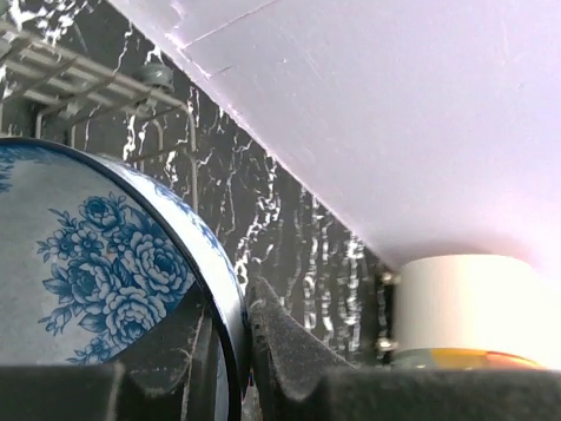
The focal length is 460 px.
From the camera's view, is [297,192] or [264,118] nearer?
[264,118]

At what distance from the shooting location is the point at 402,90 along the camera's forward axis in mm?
517

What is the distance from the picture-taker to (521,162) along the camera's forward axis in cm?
60.1

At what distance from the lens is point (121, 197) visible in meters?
0.148

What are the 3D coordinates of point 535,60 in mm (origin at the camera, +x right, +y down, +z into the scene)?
(243, -143, 466)

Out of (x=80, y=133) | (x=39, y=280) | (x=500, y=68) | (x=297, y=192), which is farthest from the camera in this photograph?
(x=297, y=192)

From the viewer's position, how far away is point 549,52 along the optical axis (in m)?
0.455

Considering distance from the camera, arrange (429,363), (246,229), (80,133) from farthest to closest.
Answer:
(429,363) → (246,229) → (80,133)

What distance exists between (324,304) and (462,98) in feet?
1.087

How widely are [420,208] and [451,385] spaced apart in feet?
2.366

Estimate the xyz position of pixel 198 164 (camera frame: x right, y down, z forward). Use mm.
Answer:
(-87, -49, 488)

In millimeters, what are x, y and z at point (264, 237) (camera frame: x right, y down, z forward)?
(-20, 34, 572)

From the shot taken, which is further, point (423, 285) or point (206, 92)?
point (423, 285)

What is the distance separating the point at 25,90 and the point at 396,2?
32.1 cm

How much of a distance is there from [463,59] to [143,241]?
421 mm

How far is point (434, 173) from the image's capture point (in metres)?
0.645

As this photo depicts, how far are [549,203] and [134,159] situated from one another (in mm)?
570

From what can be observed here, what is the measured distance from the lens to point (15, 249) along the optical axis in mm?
157

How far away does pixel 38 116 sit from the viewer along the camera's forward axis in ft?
1.099

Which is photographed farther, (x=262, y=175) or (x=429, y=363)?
(x=429, y=363)

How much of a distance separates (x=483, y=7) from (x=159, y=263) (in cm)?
39.5

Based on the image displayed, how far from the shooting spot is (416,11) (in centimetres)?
43.1

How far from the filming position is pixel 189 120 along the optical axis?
47.8 cm
